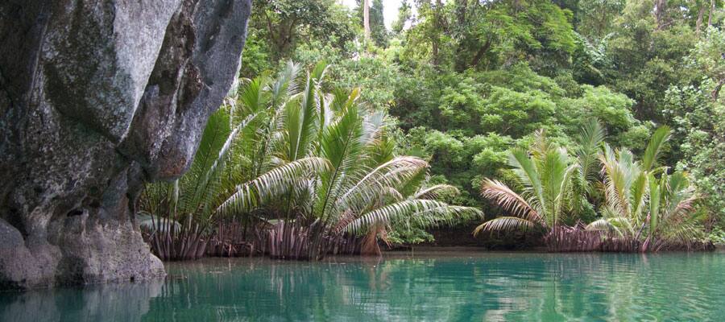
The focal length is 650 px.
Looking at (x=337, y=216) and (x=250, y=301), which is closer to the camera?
(x=250, y=301)

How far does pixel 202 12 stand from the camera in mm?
8188

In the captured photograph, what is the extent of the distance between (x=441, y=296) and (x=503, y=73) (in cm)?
1545

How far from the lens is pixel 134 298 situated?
21.7ft

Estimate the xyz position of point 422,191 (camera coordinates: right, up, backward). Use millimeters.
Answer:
(1403, -725, -15273)

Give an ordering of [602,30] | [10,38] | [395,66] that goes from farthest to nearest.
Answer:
1. [602,30]
2. [395,66]
3. [10,38]

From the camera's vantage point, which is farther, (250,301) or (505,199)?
(505,199)

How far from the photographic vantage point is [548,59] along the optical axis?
2344cm

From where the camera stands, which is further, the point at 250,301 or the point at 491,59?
the point at 491,59

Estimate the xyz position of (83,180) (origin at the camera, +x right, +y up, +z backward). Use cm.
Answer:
(-304, -21, -711)

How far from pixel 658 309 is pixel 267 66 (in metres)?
15.5

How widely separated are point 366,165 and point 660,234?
31.0 feet

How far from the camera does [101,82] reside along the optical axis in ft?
19.7

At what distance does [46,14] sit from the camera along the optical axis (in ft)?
18.2

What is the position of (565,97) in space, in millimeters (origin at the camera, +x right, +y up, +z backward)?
(7076, 2228, -22734)

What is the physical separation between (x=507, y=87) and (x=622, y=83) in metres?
6.17

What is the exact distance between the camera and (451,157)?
19.8m

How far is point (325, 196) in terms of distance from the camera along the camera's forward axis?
490 inches

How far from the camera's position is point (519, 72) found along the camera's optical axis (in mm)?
21500

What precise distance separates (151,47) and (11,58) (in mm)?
1205

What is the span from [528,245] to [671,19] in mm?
14504

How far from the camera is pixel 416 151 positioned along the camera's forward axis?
16.6 metres

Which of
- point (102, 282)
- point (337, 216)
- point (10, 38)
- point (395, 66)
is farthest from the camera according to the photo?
point (395, 66)
